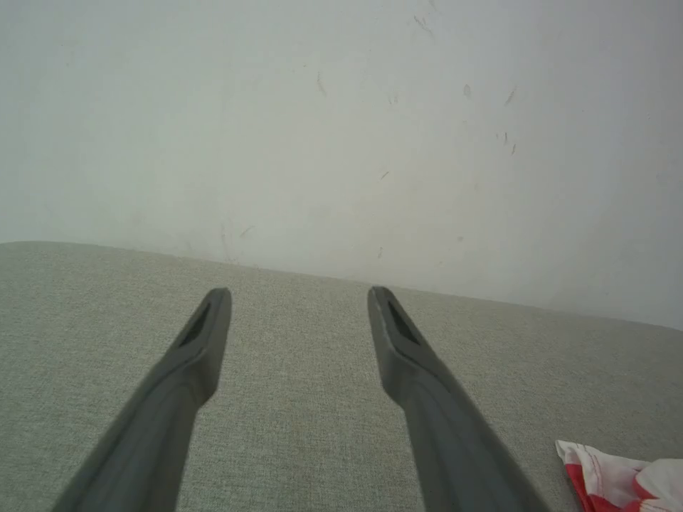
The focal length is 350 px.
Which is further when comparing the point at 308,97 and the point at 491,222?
the point at 491,222

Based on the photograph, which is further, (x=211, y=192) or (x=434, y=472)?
(x=211, y=192)

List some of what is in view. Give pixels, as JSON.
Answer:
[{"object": "garment", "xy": [656, 483]}]

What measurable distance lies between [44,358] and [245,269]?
0.23 metres

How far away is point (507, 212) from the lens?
0.59m

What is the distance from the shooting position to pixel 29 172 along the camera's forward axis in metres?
0.49

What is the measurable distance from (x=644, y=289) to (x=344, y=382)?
695 mm

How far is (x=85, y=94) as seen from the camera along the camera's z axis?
45.5cm

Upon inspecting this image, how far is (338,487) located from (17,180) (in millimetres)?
637

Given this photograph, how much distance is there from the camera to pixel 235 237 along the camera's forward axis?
0.57 m

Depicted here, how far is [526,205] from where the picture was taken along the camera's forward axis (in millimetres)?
587

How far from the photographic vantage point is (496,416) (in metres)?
0.28

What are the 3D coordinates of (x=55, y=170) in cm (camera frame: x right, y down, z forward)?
(-43.8, -13.1, 49.7)

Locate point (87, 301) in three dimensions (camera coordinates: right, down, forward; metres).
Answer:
(-0.235, 0.043, 0.307)

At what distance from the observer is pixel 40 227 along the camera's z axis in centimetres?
53.5

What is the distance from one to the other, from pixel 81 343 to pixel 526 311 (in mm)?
503

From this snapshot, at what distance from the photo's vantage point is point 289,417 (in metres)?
0.24
